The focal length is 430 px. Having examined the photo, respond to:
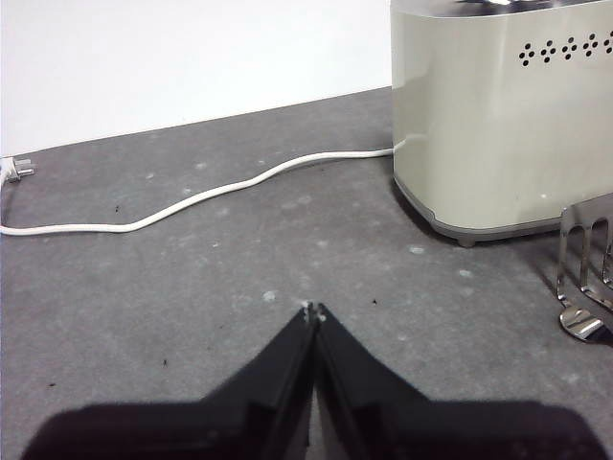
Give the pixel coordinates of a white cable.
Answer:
(194, 198)

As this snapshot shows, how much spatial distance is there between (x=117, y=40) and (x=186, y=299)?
49.6 cm

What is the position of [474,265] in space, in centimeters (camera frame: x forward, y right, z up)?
(32.6, 12.0, -2.6)

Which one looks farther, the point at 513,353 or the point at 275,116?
the point at 275,116

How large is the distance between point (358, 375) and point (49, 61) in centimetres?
73.3

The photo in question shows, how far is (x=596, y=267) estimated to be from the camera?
309 mm

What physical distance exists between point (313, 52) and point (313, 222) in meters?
0.428

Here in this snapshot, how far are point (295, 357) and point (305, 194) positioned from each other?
0.369 meters

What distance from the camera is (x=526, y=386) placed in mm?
236

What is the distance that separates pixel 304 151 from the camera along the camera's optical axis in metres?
0.559

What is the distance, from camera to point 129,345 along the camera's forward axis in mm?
301

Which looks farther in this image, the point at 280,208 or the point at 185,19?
the point at 185,19

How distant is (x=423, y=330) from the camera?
27.8cm

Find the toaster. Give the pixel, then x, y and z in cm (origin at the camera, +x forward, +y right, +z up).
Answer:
(488, 126), at (28.2, 11.3, 6.7)

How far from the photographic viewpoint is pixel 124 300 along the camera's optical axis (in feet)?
1.127

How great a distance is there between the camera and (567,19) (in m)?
0.248

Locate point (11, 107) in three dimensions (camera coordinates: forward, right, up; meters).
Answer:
(0.656, -0.456, 0.185)

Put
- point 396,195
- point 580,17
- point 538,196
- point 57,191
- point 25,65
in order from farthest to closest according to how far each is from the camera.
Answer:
point 25,65 > point 57,191 > point 396,195 > point 538,196 > point 580,17

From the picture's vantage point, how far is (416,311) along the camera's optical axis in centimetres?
29.3
